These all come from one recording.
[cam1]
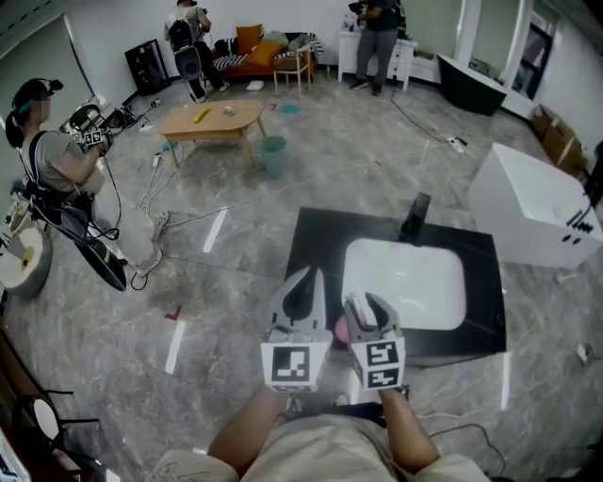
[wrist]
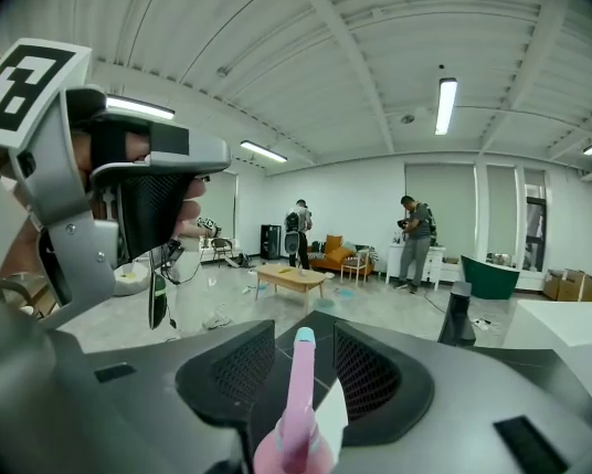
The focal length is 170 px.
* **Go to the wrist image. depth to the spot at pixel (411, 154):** 2.97 meters
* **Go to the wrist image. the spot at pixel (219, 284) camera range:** 2.74 meters
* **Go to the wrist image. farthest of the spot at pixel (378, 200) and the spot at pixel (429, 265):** The spot at pixel (378, 200)
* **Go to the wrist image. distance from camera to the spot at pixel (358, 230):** 3.82 meters
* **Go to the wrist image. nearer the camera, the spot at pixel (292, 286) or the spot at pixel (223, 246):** The spot at pixel (292, 286)
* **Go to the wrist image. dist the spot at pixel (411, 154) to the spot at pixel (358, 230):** 2.12 meters
